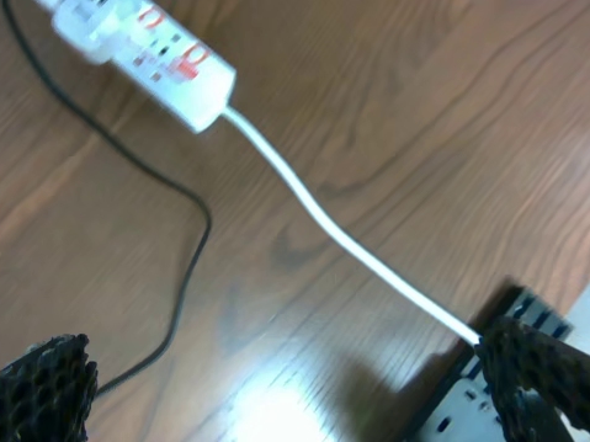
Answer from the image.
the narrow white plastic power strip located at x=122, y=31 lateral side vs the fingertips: Left
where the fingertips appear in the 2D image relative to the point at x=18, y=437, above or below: Above
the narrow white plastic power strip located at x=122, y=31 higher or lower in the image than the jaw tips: Higher
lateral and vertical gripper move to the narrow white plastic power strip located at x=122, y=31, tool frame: Left 13.4 cm / up 7.6 cm
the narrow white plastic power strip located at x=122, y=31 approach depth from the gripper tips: 31.0 cm
